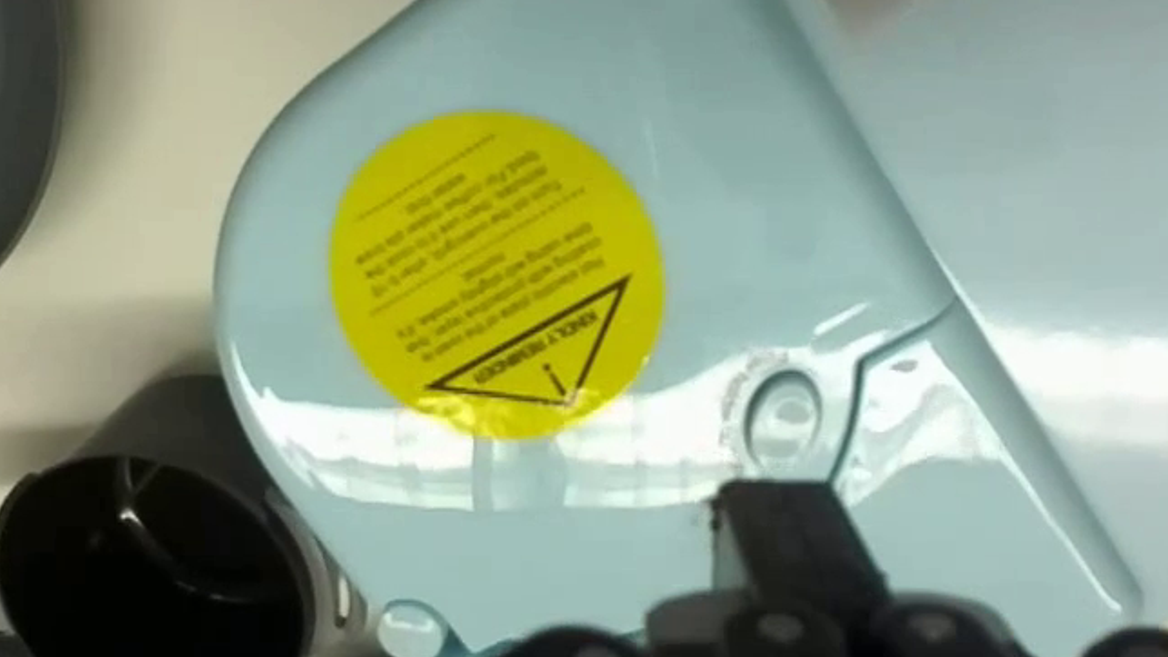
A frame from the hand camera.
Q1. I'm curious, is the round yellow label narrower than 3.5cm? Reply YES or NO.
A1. NO

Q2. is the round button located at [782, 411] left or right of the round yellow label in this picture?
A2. Right

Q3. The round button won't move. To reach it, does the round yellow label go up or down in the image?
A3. Down

